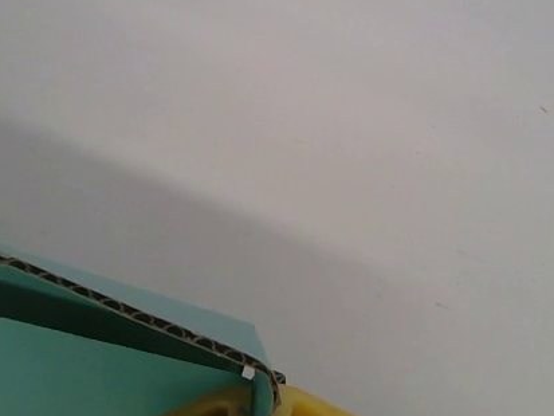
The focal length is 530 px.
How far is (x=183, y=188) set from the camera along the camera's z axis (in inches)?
9.47

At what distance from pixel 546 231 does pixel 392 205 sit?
9.0 cm

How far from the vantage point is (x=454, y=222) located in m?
0.273

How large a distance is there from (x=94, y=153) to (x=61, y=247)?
0.049m

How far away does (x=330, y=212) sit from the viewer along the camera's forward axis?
0.256m

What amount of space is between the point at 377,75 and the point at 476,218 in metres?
0.100

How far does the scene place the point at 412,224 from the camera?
26.5cm

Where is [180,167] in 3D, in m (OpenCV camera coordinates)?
(-0.045, -0.019, 0.246)

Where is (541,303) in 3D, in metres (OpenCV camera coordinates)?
(0.131, 0.048, 0.262)

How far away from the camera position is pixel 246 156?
25.9 cm

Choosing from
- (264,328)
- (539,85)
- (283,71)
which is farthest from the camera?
(539,85)

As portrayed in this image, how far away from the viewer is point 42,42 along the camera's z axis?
26.0cm

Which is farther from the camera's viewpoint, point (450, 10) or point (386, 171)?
point (450, 10)

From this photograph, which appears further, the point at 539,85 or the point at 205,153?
the point at 539,85

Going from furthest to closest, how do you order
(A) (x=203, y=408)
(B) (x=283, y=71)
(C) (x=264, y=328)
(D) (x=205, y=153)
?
(B) (x=283, y=71) > (D) (x=205, y=153) > (C) (x=264, y=328) > (A) (x=203, y=408)

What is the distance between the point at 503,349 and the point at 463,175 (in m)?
0.096

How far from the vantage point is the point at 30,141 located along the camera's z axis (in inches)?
9.11

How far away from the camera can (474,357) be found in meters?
0.238

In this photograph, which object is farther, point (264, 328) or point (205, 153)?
point (205, 153)

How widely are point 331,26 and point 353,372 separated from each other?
207mm

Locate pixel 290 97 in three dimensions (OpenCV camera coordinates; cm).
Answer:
(0.7, -6.0, 28.5)

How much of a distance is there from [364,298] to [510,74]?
0.654ft

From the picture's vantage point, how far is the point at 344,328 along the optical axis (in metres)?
0.228
